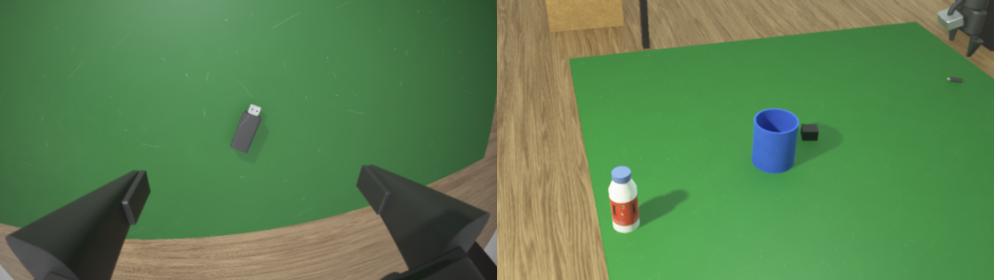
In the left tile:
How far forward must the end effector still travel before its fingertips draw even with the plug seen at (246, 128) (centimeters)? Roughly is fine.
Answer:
8
